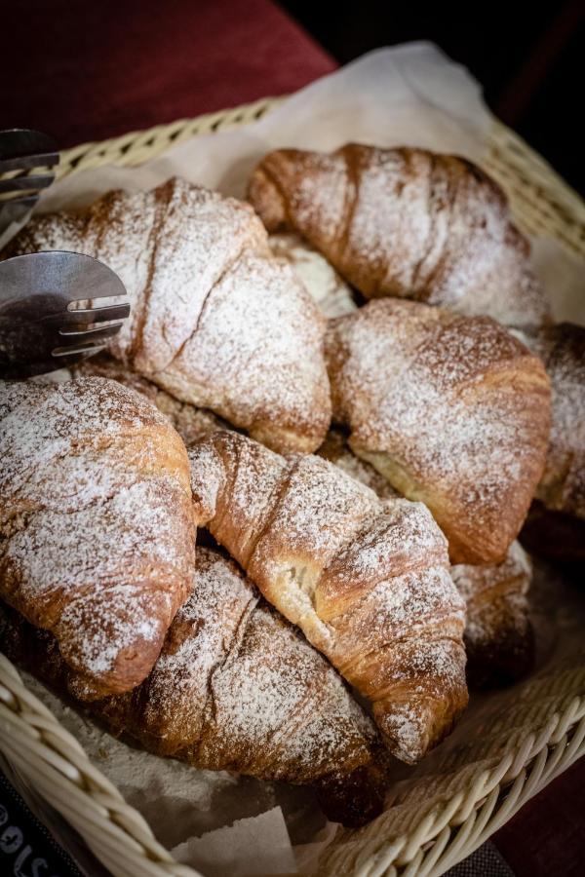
Give me the depth of the golden brown croissant seen at column 344, row 578. Answer: 32.8 cm
Let me know whether the golden brown croissant seen at column 344, row 578 exceeds 3 cm in width. Answer yes or no. Answer: yes
